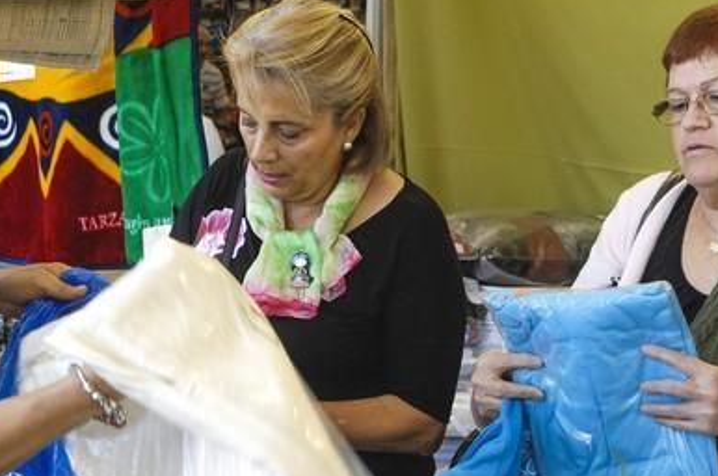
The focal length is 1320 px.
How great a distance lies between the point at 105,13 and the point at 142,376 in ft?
4.51

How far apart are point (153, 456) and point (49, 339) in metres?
0.15

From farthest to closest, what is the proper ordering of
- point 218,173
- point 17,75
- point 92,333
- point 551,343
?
point 17,75 → point 218,173 → point 551,343 → point 92,333

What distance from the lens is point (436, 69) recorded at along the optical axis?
3.72 metres

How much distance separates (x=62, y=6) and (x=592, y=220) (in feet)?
5.25

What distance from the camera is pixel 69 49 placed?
223 cm

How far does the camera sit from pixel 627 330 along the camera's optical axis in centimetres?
156

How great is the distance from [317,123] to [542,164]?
6.67 feet

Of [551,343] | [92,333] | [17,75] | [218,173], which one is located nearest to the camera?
[92,333]

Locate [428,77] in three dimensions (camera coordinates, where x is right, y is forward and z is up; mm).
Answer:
(194, 3722, 451)

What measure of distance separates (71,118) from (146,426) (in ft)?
5.59

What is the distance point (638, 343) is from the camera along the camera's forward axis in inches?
61.3

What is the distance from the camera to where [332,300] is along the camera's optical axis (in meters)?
1.73

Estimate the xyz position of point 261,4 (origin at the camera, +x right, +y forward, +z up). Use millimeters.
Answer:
(-326, 4402, 779)

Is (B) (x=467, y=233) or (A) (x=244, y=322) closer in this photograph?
(A) (x=244, y=322)

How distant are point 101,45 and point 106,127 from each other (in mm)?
479

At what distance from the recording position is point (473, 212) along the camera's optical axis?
11.0 ft

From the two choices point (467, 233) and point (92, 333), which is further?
point (467, 233)

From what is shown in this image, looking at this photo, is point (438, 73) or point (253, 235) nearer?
point (253, 235)

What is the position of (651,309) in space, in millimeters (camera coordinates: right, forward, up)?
(337, 1541, -83)

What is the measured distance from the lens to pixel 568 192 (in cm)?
364

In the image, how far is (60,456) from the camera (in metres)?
1.23

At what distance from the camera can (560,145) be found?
11.9ft
